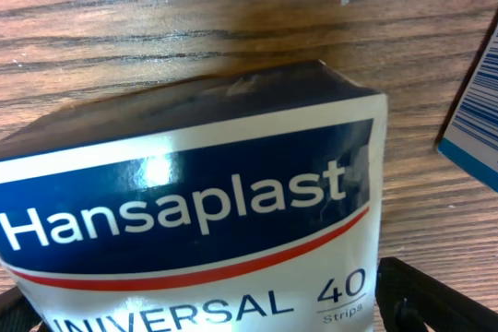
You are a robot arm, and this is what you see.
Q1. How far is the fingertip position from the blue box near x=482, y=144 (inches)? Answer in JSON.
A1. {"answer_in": 3.0}

